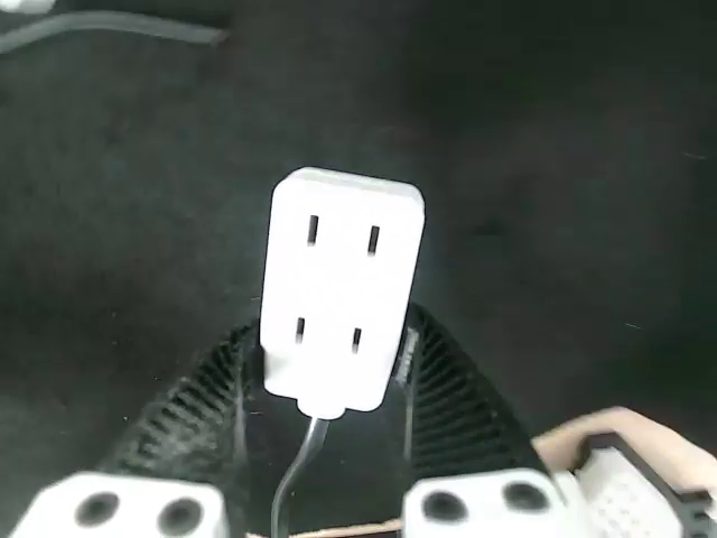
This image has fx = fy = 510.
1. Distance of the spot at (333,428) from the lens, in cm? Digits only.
23.8
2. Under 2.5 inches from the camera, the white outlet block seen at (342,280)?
nope
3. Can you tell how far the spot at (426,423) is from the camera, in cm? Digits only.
9.4
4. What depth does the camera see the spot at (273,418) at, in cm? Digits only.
23.6
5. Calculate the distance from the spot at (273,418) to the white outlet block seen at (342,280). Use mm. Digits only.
143
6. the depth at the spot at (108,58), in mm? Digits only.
164
